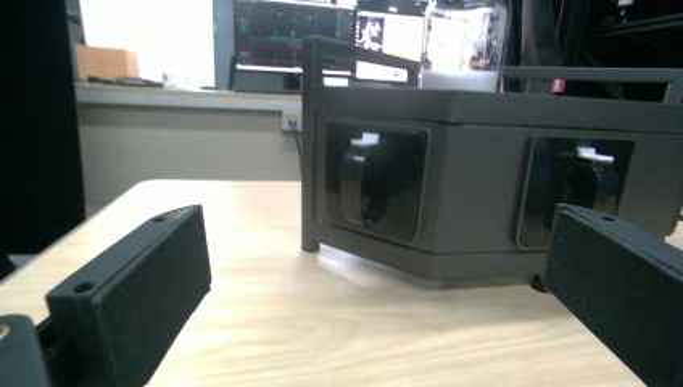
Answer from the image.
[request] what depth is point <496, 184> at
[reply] The estimated depth of point <496, 184> from the camera is 228 millimeters.
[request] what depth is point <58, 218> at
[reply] The estimated depth of point <58, 218> from the camera is 1080 millimeters.
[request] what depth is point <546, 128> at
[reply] The estimated depth of point <546, 128> from the camera is 225 millimeters.
